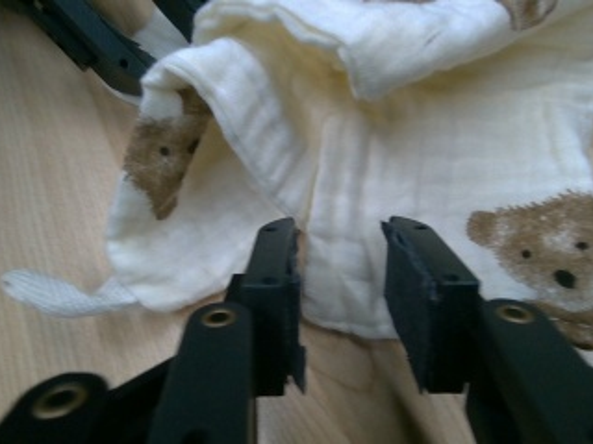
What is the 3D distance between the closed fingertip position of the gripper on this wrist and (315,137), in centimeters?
3.1

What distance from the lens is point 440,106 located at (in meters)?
0.120

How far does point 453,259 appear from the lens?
7.3 cm

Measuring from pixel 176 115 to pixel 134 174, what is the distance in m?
0.018

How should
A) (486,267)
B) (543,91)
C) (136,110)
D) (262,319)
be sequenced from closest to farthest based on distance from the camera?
(262,319), (486,267), (543,91), (136,110)

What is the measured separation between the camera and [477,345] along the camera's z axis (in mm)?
64

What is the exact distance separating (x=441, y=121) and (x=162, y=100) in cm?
7.7

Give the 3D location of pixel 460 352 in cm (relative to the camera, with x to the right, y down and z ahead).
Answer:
(2.8, 2.2, 6.8)

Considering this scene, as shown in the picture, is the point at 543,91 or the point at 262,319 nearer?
the point at 262,319

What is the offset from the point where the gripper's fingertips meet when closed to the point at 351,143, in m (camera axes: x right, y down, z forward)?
(0.004, -0.029, 0.001)

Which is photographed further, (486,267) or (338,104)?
(338,104)

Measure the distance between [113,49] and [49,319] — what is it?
0.297 feet

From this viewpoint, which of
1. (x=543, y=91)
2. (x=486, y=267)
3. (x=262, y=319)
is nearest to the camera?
(x=262, y=319)

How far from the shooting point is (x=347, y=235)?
0.098m

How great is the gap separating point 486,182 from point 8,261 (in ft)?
0.497

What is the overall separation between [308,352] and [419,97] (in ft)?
0.272

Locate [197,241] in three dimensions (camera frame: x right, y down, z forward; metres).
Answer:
(-0.026, 0.005, 0.106)

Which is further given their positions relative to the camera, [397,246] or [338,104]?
[338,104]

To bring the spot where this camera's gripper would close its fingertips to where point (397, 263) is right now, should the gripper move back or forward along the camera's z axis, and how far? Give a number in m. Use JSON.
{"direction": "back", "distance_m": 0.029}

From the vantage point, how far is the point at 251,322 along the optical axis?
2.54 inches

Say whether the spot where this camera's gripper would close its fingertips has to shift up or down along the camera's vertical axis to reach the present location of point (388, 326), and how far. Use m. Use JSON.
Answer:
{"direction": "down", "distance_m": 0.020}

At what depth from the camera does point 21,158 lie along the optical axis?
6.25 inches

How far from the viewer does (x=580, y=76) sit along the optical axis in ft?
0.376

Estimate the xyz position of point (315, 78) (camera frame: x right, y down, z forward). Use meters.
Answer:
(0.006, -0.042, 0.118)

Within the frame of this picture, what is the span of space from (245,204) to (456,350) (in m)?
0.066

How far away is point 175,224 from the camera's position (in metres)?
0.106

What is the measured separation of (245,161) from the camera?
0.100 metres
